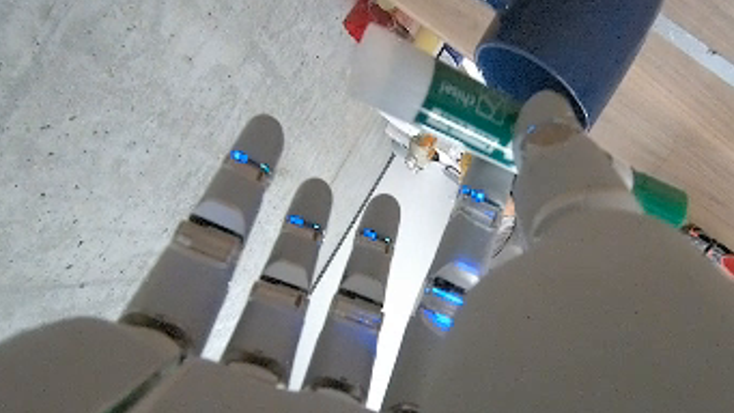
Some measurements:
How much distance separates the camera from the spot at pixel (136, 179) in cm? Digits only. 69.1
Let me know the depth of the spot at pixel (285, 186). I need it in cm. Digits only. 125.2
How far is the spot at pixel (136, 179) from the spot at pixel (285, 186) in cm? Digits only. 57.1
So how far away from us is the spot at pixel (259, 44) in this picture in cm? Digits only. 78.3
Please tell me the depth of the spot at pixel (655, 158) as seen from the camera. I need it in cm. Digits only. 48.5
How far does the camera sit from the spot at pixel (11, 147) in cm? Digits only. 49.0
What's the length of the vector from the spot at pixel (11, 147) to the spot at pixel (259, 44) in cm? Digits only. 37.9
Would you say the spot at pixel (700, 216) lies more than 100 centimeters from where the camera is? Yes or no? No.
